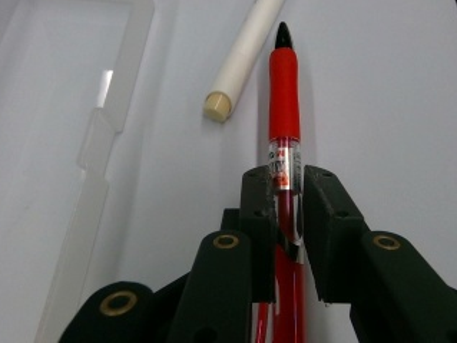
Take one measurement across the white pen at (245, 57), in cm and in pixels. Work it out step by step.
True span ≈ 1.1 cm
Edge pixels: (231, 51), (254, 62)
Span in the image = √((254 − 231)² + (62 − 51)²) = 25 px
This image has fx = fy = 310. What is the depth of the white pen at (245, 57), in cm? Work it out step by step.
Distance from the camera = focal length × true span / span in the image = 310 × 1.1 / 25 = 13.6 cm
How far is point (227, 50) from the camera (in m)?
0.147
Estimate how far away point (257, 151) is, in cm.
13.1
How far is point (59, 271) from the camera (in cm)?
11.4
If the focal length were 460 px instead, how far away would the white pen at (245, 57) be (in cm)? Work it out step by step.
Distance from the camera = focal length × true span / span in the image = 460 × 1.1 / 25 = 20.2 cm
